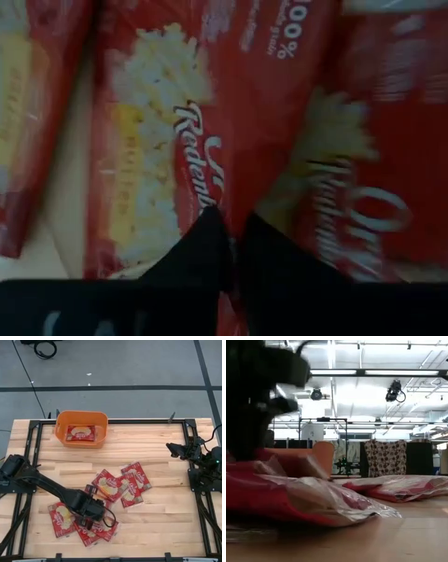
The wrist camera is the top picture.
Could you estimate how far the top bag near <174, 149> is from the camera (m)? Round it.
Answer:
0.14 meters.
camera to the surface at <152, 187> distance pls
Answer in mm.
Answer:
146 millimeters.
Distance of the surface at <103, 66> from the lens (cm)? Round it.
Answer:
14 centimeters.
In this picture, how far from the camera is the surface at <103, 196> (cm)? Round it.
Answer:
15 centimeters.
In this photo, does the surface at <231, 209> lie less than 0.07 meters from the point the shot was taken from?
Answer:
No.
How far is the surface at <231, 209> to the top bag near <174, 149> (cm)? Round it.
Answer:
5 centimeters.
